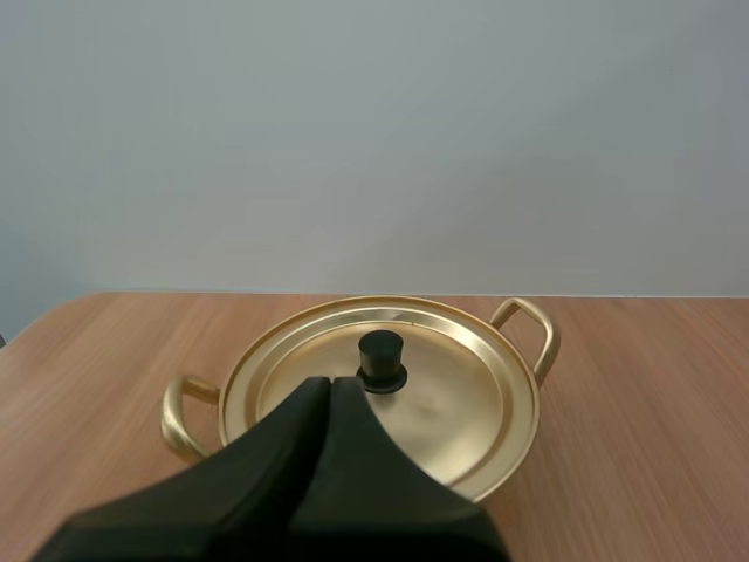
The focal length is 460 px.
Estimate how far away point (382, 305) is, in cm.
30.0
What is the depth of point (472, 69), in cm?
34.4
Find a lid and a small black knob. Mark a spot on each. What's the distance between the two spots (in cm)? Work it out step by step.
Lid: at (461, 416), depth ≈ 21.4 cm
Small black knob: at (383, 375), depth ≈ 22.4 cm
Gap in the image plane ≈ 4.1 cm
Depth gap = 22.4 - 21.4 = 1.0 cm
Total distance = sqrt(gap in the image plane^2 + depth gap^2) = sqrt(4.1^2 + 1.0^2) = 4.2 cm
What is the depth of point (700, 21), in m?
0.322
